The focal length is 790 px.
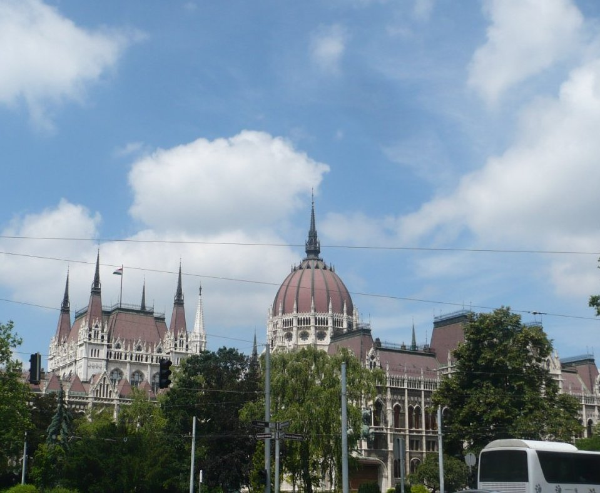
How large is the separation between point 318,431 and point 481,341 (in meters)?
16.1

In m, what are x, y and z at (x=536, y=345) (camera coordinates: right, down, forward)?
(17.32, 7.26, 57.88)

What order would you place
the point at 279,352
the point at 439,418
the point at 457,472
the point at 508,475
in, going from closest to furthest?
the point at 508,475, the point at 439,418, the point at 279,352, the point at 457,472

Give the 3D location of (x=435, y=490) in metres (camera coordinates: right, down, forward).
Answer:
(12.19, 21.88, 70.94)

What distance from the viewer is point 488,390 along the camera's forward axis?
55719 mm

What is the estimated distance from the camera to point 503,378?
5694 centimetres

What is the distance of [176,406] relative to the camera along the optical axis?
2272 inches

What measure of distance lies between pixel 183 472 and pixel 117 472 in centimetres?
1186

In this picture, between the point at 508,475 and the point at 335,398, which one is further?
the point at 335,398

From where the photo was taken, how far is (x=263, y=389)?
182 feet

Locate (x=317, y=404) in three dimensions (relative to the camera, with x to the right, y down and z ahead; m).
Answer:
(1.09, 9.86, 49.31)

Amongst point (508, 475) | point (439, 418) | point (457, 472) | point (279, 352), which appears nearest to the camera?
point (508, 475)

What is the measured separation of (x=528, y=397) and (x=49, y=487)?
109 ft

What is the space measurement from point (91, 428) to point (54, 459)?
19673mm

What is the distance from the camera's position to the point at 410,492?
179 feet

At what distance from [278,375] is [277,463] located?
16758 millimetres

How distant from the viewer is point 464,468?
6397cm

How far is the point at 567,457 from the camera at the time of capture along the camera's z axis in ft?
102

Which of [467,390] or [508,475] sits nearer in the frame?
[508,475]

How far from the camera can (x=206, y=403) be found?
5525 centimetres

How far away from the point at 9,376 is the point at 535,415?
35.3m

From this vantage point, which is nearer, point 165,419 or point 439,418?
point 439,418

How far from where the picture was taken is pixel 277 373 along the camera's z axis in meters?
50.8
